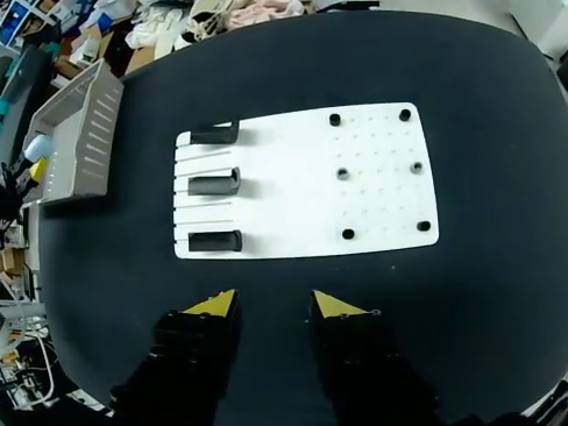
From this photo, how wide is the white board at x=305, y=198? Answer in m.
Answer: 0.159 metres
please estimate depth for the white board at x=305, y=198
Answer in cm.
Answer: 25.1 centimetres
